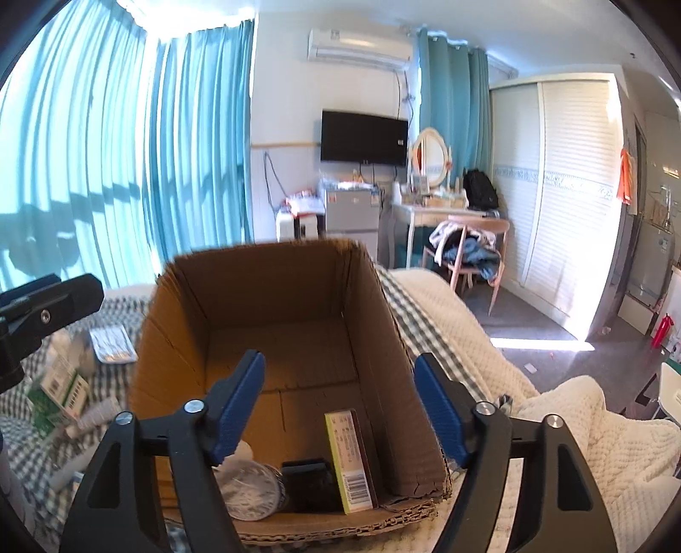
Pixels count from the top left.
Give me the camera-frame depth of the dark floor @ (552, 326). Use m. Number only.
1.58
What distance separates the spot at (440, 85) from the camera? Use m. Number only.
1.74
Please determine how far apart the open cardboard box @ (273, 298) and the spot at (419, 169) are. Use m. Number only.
2.11
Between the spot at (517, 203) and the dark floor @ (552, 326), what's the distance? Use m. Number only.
1.14
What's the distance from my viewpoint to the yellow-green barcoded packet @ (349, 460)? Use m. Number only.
0.20
